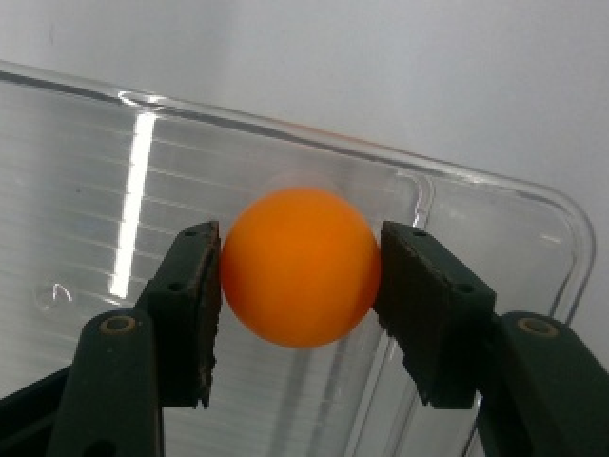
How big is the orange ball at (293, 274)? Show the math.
True span ≈ 3.5 cm
Endpoints: (245, 323), (356, 211)
Span in pixels = √((356 - 245)² + (323 - 211)²) = 158 px
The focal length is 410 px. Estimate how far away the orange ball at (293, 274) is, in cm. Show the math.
Distance from the camera = focal length × true span / span in pixels = 410 × 3.5 / 158 = 9.1 cm
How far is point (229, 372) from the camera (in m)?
0.17
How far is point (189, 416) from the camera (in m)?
0.18
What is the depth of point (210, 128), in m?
0.15
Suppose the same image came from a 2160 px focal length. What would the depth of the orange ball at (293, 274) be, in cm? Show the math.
Distance from the camera = focal length × true span / span in pixels = 2160 × 3.5 / 158 = 47.8 cm
